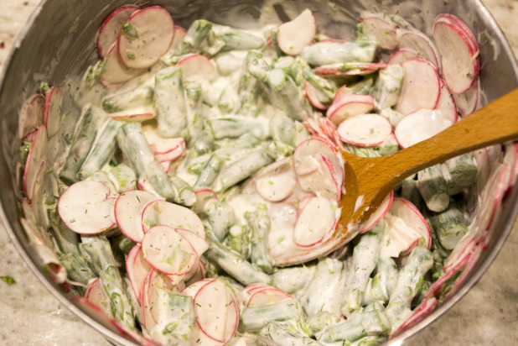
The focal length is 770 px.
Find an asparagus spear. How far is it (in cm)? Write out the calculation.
Position in the image: (110, 278)
Endpoints: (92, 237), (133, 329)
Size in the image = sqrt((133 - 92)^2 + (329 - 237)^2) = 101 px
Actual size ≈ 5.1 cm
Depth = focal length * actual size / size in the image = 770 * 5.1 / 101 = 38.9 cm
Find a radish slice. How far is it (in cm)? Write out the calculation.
Position in the image: (457, 52)
Endpoints: (447, 14), (466, 90)
Size in the image = sqrt((466 - 447)^2 + (90 - 14)^2) = 78 px
Actual size ≈ 4.2 cm
Depth = focal length * actual size / size in the image = 770 * 4.2 / 78 = 41.5 cm
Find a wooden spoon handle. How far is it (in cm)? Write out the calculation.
Position in the image: (460, 138)
Endpoints: (390, 171), (517, 109)
Size in the image = sqrt((517 - 390)^2 + (171 - 109)^2) = 141 px
Actual size ≈ 6.5 cm
Depth = focal length * actual size / size in the image = 770 * 6.5 / 141 = 35.5 cm
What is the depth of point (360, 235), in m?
0.425
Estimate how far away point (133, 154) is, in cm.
43.7
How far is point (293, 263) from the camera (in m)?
0.437
